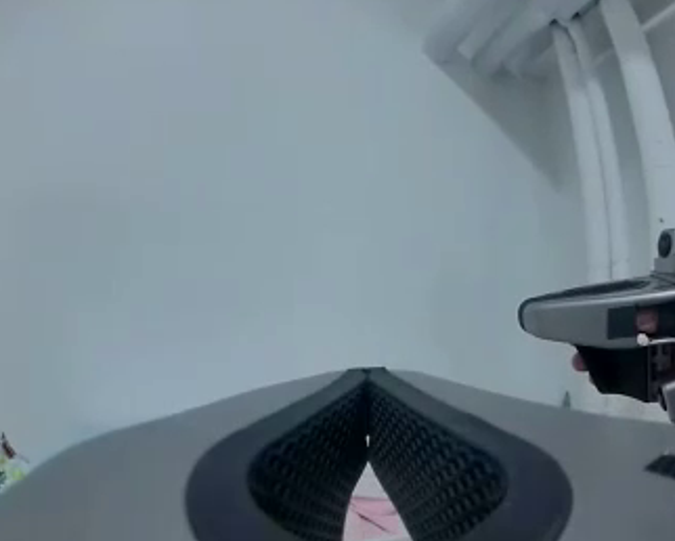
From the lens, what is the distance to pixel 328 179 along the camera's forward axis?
2.789ft

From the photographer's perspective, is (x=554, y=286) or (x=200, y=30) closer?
(x=200, y=30)

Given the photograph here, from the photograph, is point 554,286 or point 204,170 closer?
point 204,170

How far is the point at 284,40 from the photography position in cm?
83.1

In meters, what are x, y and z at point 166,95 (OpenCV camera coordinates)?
(-0.509, -0.486, 0.778)

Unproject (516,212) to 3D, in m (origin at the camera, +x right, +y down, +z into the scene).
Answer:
(0.600, -0.179, 0.952)

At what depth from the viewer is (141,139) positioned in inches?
30.23

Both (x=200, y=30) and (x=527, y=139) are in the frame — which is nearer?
(x=200, y=30)

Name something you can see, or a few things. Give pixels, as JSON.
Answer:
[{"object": "pink laundry", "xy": [376, 514]}]

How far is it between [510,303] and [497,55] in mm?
853

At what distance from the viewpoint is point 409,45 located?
903mm

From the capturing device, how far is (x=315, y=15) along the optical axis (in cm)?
84.9

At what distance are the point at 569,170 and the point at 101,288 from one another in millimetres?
1570

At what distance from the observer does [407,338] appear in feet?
2.88

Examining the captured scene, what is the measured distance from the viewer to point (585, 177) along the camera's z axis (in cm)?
66.2

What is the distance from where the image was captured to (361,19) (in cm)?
87.5

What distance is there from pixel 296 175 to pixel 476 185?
568 millimetres

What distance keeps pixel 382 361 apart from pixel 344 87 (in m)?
0.81
